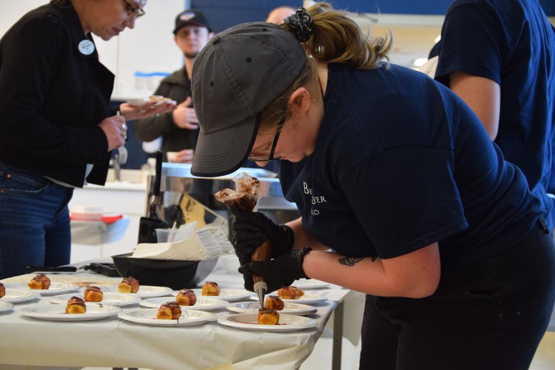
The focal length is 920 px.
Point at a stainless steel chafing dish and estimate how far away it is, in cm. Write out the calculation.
Pixel: (203, 201)
Edge pixels: (147, 192), (295, 206)
Size in pixels = sqrt((295 - 147)**2 + (206 - 192)**2) = 149 px
Actual size ~ 46.4 cm
Depth = focal length * actual size / size in pixels = 920 * 46.4 / 149 = 286.5 cm
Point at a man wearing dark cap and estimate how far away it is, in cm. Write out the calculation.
Pixel: (180, 92)
Edge pixels: (171, 161), (195, 10)
Size in pixels = sqrt((195 - 171)**2 + (161 - 10)**2) = 153 px
Actual size ~ 68.6 cm
Depth = focal length * actual size / size in pixels = 920 * 68.6 / 153 = 412.5 cm
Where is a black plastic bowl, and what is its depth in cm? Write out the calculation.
Pixel: (163, 270)
Edge pixels: (116, 267), (207, 274)
Size in pixels = sqrt((207 - 116)**2 + (274 - 267)**2) = 91 px
Actual size ~ 21.3 cm
Depth = focal length * actual size / size in pixels = 920 * 21.3 / 91 = 215.3 cm
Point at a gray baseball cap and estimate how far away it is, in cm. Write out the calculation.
Pixel: (239, 90)
Edge pixels: (200, 176), (270, 23)
Size in pixels = sqrt((270 - 200)**2 + (176 - 23)**2) = 168 px
Actual size ~ 28.3 cm
Depth = focal length * actual size / size in pixels = 920 * 28.3 / 168 = 155.0 cm
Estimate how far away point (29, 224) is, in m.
2.335
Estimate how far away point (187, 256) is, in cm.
213.1
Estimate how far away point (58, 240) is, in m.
2.561
